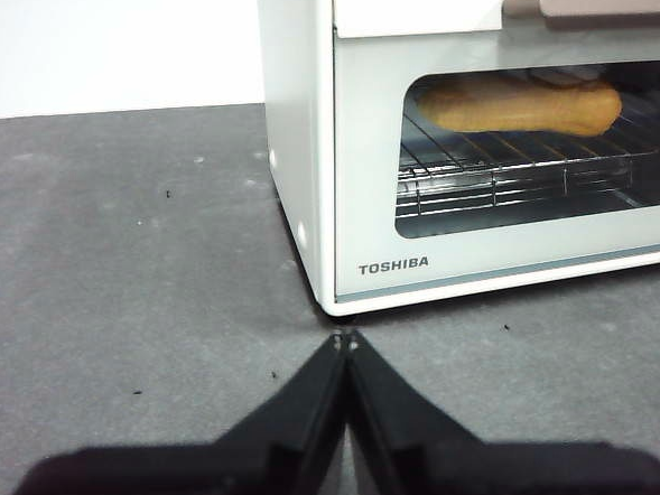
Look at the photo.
Along the viewing direction, how far away is the spot at (407, 41)? I need it in centimetres. No need to be exact. I'd estimate 22 centimetres.
So how far is the spot at (176, 357) from the spot at (80, 313)? I need it in centimetres. No need to be exact. Best guess: 8 centimetres.
Given 40 centimetres, is the spot at (39, 449) nearer the camera than that? Yes.
Depth of the spot at (225, 332) from the viewer? I need it in centimetres. No need to be exact. I'd say 31 centimetres.
